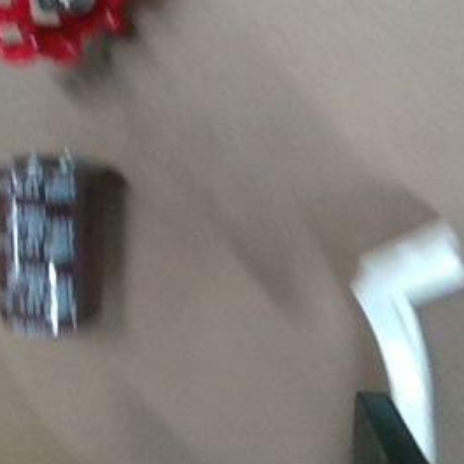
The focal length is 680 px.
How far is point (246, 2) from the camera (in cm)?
18.4
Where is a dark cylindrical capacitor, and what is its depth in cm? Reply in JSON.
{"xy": [49, 242], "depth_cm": 18.3}
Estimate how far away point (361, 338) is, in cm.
19.1
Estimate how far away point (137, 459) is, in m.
0.217
